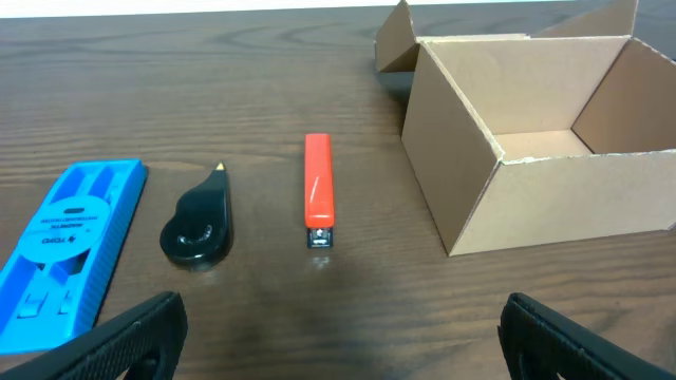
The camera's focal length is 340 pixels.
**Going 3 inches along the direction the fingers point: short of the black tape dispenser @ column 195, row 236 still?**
yes

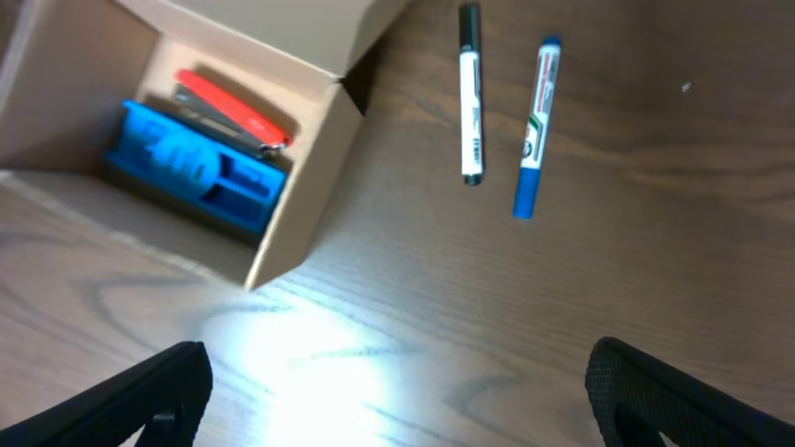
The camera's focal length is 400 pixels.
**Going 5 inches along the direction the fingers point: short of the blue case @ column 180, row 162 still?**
yes

